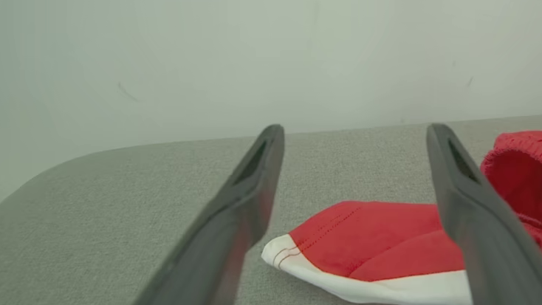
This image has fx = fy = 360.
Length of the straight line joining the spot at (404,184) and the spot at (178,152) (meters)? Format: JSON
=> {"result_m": 0.264}
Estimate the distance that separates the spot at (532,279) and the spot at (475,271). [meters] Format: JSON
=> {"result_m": 0.013}
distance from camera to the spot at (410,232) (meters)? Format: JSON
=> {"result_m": 0.251}
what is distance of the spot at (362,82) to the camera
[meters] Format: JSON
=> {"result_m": 0.560}
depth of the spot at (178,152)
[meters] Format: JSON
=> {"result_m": 0.453}
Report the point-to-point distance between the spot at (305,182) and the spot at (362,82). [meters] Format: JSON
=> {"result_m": 0.277}
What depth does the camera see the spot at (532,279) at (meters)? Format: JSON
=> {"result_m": 0.056}
